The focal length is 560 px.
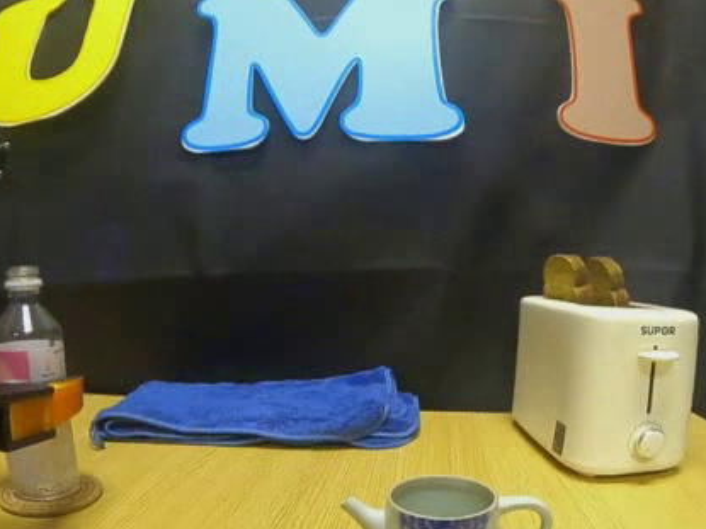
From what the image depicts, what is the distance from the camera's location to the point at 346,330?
0.66 meters

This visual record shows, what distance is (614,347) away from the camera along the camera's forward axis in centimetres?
40.7

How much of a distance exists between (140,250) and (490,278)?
447 mm

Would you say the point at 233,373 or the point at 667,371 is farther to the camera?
the point at 233,373

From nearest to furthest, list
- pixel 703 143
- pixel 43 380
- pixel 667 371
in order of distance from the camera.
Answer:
pixel 43 380 → pixel 667 371 → pixel 703 143

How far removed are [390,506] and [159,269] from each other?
1.720 feet

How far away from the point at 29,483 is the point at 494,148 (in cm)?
64.1

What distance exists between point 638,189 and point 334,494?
0.57 metres

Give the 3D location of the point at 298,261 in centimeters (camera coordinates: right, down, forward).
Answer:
(-6.6, -0.6, 66.4)

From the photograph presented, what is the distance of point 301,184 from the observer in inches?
26.14

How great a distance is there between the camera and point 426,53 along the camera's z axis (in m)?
0.66

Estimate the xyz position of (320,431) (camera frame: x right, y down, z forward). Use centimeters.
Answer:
(-3.3, 18.8, 52.0)

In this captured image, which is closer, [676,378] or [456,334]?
[676,378]

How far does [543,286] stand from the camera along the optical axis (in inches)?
25.53

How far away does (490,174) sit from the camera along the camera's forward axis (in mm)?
655

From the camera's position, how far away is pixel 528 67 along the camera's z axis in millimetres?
658

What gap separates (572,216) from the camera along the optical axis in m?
0.65

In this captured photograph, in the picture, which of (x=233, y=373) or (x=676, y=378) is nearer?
(x=676, y=378)

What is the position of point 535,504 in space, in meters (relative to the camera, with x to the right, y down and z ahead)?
(0.099, 0.142, 0.252)

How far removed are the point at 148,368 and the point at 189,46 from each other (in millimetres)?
502

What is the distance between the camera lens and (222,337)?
67.2 cm

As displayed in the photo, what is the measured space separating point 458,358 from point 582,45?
52.3 cm

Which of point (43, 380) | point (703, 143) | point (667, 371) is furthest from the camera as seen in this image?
point (703, 143)
